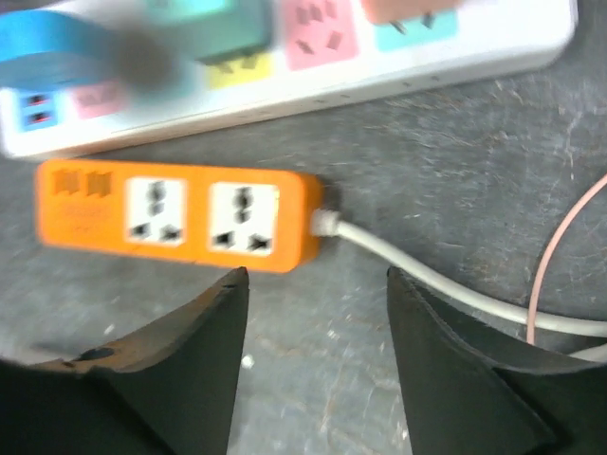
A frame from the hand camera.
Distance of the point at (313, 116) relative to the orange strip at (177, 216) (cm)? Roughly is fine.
9
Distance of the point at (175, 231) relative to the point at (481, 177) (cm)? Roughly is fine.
16
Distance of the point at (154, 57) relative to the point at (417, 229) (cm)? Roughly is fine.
16
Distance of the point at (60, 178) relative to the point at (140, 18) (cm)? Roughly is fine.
10
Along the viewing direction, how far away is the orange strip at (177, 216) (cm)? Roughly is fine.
21
